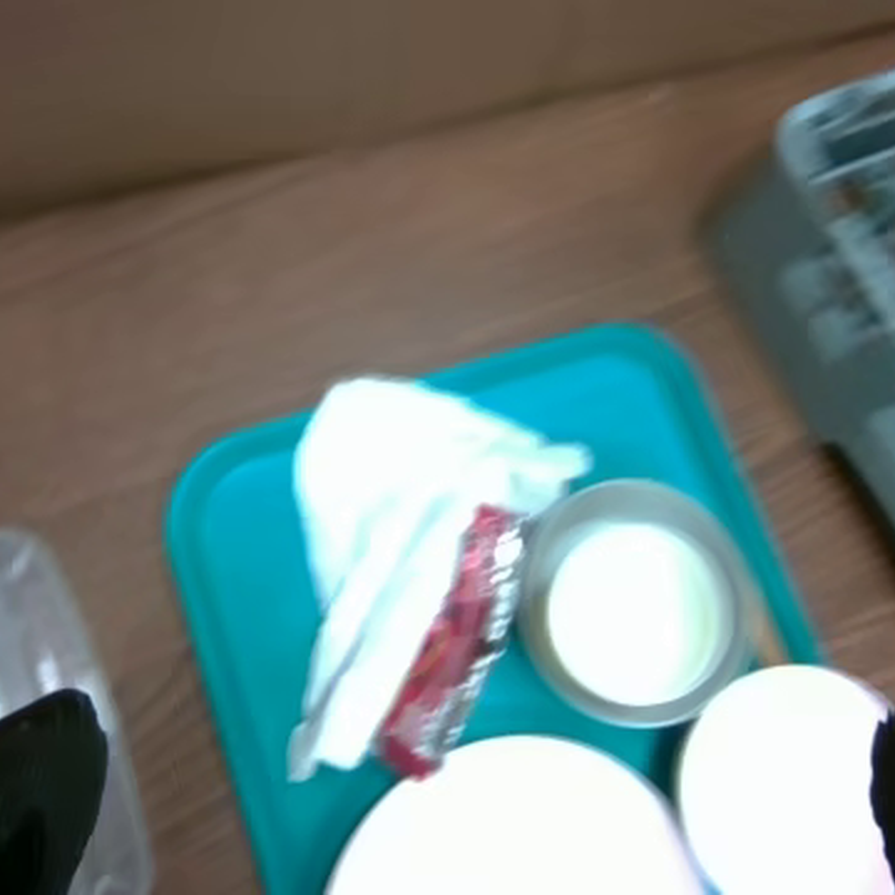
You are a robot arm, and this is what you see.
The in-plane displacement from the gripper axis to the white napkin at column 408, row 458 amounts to 1.8 inches left and 4.8 inches down.
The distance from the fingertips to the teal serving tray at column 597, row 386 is 15.2 inches.
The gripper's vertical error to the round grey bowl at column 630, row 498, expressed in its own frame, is 5.1 inches down.
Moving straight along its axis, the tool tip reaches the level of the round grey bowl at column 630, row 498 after 11.2 inches.
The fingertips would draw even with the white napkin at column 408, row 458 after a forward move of 12.4 inches.
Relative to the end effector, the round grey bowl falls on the right.
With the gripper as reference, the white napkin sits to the left.
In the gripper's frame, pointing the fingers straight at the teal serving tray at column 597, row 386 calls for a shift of 2.4 inches right and 4.0 inches down.
